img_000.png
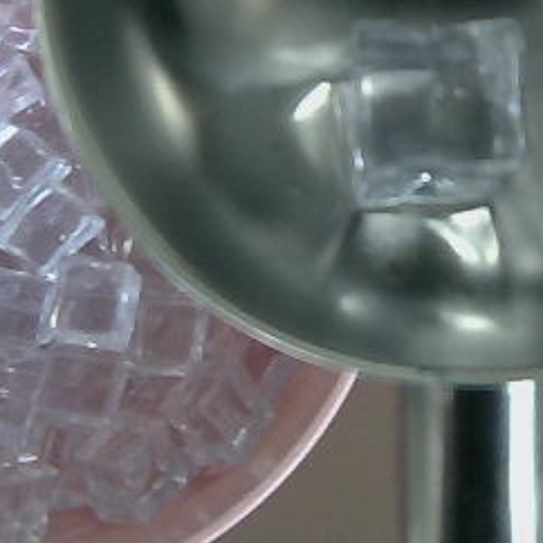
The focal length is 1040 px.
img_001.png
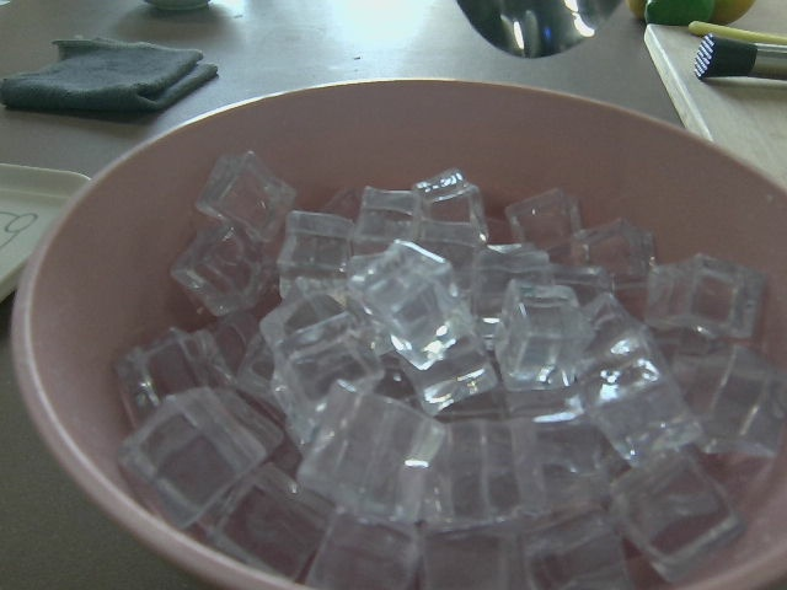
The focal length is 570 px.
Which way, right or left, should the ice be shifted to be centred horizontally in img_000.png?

left

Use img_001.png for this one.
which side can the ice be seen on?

right

